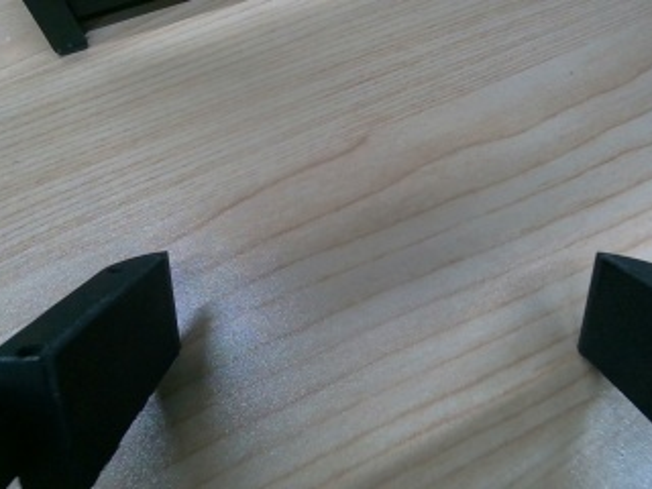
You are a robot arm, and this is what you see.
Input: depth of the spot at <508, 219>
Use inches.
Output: Around 6.1 inches.
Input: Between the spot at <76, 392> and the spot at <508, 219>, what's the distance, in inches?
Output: Just about 5.4 inches.
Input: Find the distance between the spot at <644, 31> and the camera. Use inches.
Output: About 7.9 inches from the camera.
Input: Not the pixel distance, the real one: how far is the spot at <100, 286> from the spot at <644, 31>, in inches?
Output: Estimated: 9.7 inches.
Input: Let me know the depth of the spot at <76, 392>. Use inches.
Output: It's roughly 2.6 inches from the lens.
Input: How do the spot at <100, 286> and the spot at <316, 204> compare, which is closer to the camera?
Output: That would be the spot at <100, 286>.
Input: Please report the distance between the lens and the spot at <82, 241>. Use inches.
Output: The depth is 6.0 inches.
